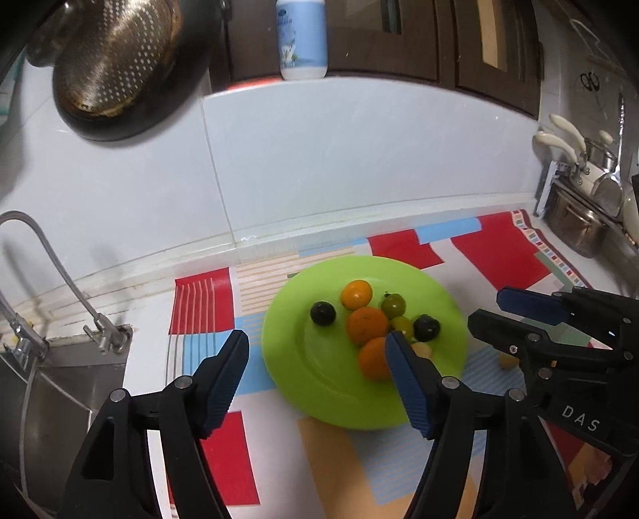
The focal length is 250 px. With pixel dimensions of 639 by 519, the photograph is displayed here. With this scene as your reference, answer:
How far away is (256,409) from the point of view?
200mm

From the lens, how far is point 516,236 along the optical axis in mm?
371

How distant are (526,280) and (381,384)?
12.04 inches

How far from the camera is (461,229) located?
38.0 centimetres

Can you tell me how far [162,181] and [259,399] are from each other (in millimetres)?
273

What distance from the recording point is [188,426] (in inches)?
2.08

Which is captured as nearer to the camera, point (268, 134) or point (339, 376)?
point (339, 376)

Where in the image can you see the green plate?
[320,383]

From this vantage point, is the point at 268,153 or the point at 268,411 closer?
the point at 268,411

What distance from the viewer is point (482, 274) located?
1.016 ft

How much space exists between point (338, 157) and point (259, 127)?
0.108 meters

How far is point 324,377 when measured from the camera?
0.217 meters

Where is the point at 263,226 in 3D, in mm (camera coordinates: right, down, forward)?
(-73, -61, 329)

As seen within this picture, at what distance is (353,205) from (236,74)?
0.256 meters

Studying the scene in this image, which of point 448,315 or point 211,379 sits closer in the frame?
point 211,379

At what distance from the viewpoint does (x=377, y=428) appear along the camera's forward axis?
0.542ft

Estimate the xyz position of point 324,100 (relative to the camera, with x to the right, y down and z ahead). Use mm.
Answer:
(9, -200, 237)

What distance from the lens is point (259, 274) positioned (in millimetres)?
324
